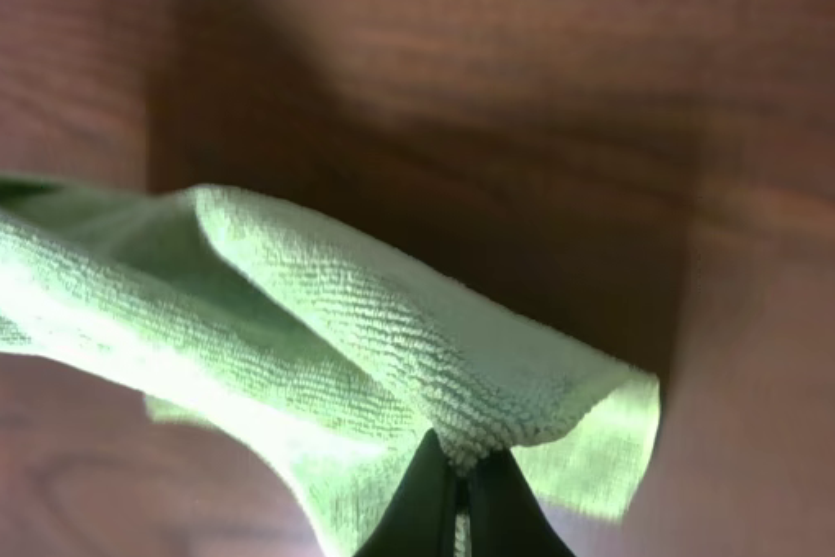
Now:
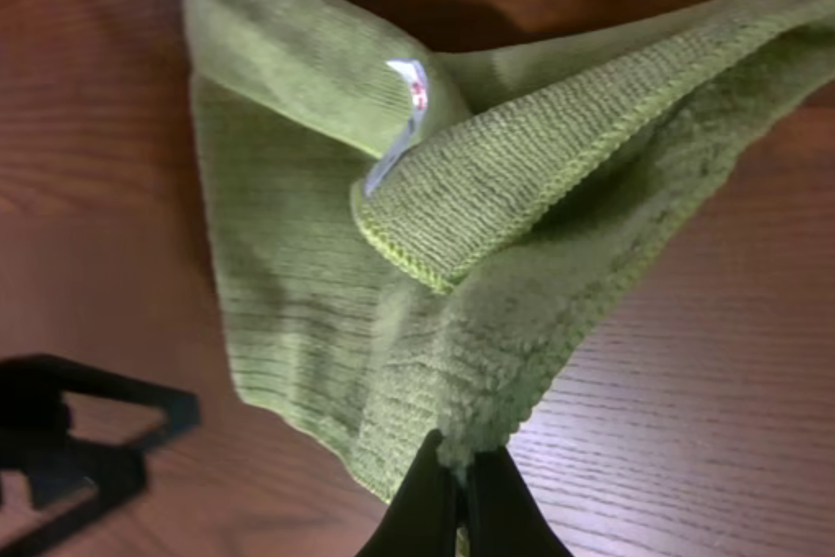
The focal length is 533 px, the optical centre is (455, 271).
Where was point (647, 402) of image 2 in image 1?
[719, 468]
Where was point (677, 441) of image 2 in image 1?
[740, 510]
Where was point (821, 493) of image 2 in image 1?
out of view
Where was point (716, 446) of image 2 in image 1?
[778, 520]
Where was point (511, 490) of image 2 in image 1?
on the gripper
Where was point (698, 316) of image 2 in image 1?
[787, 395]
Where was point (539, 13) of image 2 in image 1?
[693, 77]
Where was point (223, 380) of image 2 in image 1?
hidden
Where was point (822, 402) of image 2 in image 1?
out of view
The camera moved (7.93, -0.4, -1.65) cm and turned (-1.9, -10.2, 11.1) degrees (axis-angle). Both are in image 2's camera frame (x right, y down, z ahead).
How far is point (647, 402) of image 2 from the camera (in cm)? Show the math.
In image 1: (719, 468)
Lens distortion: small
Without the rotation = (719, 468) rotated by (1.9, 10.2, -11.1) degrees = (883, 401)
Shift in x = 883 - 647 = 236 px
Pixels from centre = 883 - 455 = 428 px
Depth = (focal length × move right - pixels from centre × move ahead) / shift = (533 × 7.93 - 428 × (-1.65)) / 236 = (4226.69 - (-706.2)) / 236 = 4932.89 / 236 = 20.9 cm
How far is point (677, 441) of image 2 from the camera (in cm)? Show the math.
In image 1: (740, 510)
Lens distortion: small
Without the rotation = (740, 510) rotated by (1.9, 10.2, -11.1) degrees = (917, 443)
Shift in x = 917 - 677 = 240 px
Pixels from centre = 917 - 455 = 462 px
Depth = (focal length × move right - pixels from centre × move ahead) / shift = (533 × 7.93 - 462 × (-1.65)) / 240 = (4226.69 - (-762.3)) / 240 = 4988.99 / 240 = 20.8 cm
